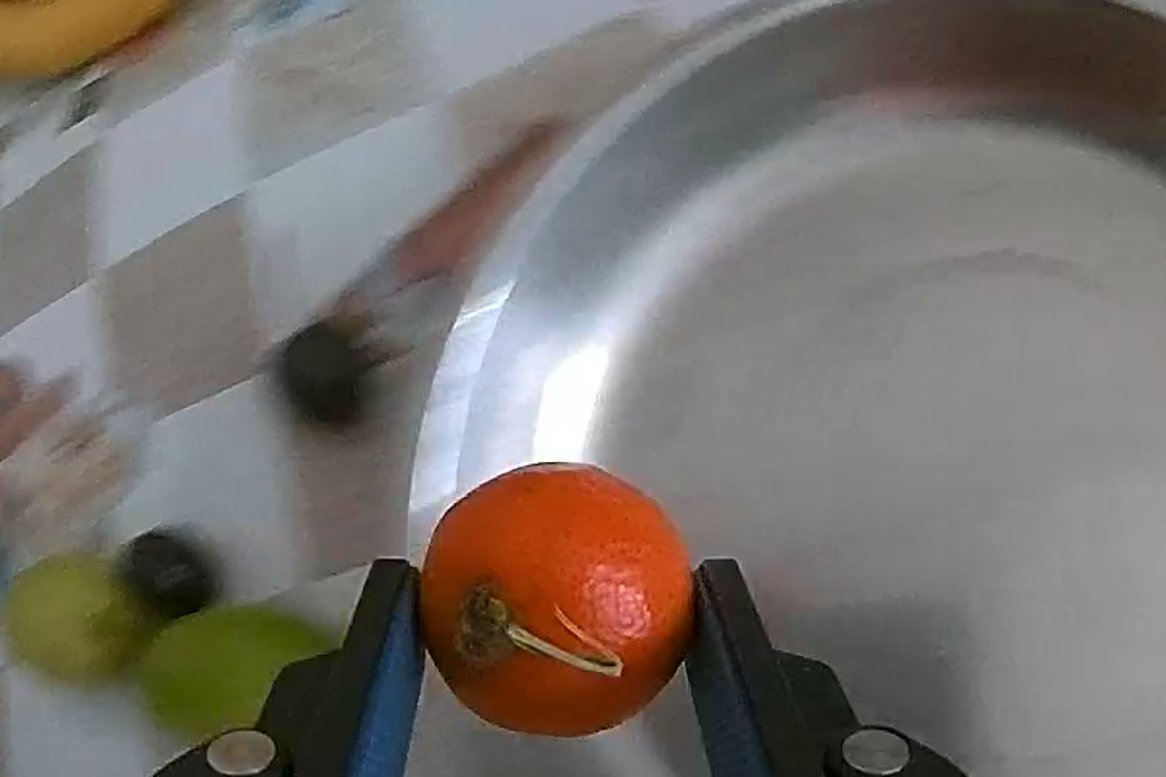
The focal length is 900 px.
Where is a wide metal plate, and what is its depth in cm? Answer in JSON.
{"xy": [1063, 384], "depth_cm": 16.7}
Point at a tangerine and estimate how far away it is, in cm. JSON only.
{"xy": [553, 575], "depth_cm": 10.3}
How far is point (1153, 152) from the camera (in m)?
0.168
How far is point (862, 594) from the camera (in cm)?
17.0
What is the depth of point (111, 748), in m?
0.218
